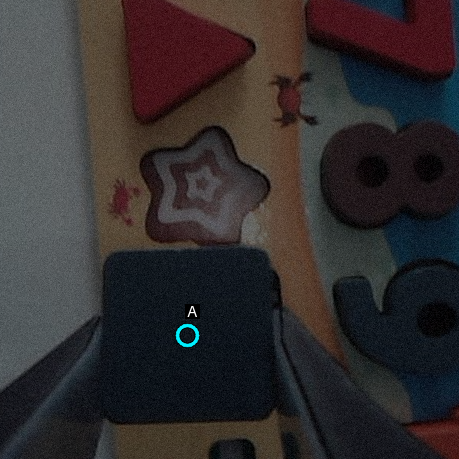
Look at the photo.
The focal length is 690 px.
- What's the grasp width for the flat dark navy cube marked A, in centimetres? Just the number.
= 3
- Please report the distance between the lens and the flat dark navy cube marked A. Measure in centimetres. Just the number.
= 11
